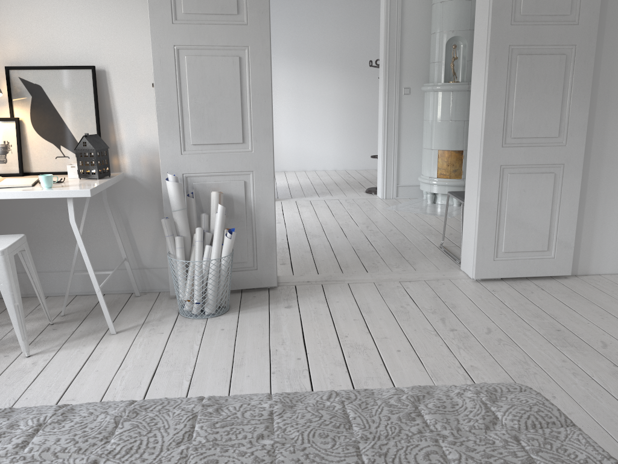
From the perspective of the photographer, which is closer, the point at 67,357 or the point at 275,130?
the point at 67,357

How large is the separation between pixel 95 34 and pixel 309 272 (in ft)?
6.62

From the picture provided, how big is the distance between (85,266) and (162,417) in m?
2.61

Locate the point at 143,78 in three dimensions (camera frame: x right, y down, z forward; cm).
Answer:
(-97, -89, 314)

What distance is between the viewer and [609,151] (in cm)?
347

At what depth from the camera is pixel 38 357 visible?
2.57 m

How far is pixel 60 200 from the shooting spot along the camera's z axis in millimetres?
3265

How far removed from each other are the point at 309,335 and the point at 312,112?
667cm

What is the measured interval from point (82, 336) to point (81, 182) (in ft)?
2.66

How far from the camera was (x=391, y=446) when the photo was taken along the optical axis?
93cm

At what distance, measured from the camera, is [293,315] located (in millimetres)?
3045

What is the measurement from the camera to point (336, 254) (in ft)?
13.9

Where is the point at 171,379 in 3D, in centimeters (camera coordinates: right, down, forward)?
(-60, 66, 235)

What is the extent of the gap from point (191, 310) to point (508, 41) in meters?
2.45

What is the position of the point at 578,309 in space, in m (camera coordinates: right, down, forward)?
(1.55, 0.46, 3.07)

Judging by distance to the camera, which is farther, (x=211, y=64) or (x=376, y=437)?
(x=211, y=64)

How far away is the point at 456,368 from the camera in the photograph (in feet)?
7.92

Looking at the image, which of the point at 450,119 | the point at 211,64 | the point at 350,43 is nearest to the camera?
the point at 211,64

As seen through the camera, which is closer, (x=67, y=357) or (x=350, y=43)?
(x=67, y=357)

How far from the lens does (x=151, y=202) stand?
3.31 meters

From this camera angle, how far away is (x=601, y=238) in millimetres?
3613

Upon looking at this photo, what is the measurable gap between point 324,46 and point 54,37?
20.4ft

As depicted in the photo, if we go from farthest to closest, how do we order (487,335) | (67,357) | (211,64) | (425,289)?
(425,289) > (211,64) > (487,335) > (67,357)
